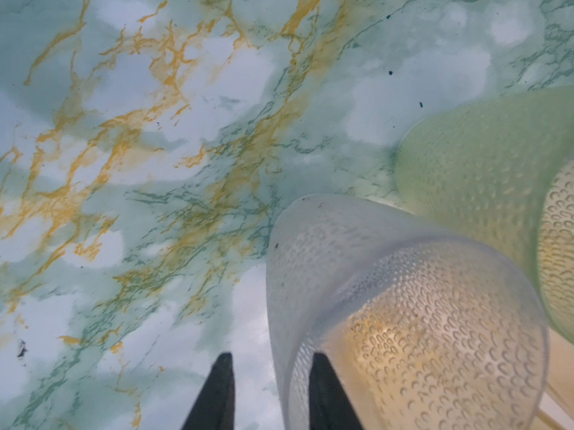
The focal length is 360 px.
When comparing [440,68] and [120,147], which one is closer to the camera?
[120,147]

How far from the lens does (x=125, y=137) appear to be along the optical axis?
0.161 m

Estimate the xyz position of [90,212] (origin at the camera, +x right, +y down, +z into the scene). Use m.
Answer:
(-0.092, -0.002, 0.166)

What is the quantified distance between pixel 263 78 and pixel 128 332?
0.448 ft

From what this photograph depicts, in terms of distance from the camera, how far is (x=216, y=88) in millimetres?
165

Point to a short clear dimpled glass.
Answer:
(430,340)

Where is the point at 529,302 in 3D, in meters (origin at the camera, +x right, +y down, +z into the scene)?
(0.067, 0.022, 0.110)

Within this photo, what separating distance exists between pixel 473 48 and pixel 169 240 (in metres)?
0.184

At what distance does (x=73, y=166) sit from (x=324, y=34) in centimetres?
13.2

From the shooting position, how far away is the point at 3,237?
0.159m

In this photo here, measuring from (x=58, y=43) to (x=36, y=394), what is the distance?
158 millimetres

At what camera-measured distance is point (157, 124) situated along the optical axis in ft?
0.533

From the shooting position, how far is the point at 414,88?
0.189 meters

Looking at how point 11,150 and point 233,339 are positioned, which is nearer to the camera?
point 11,150

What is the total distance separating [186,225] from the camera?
178 mm

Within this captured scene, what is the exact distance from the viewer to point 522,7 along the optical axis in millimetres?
192

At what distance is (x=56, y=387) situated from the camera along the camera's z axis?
18.4 centimetres
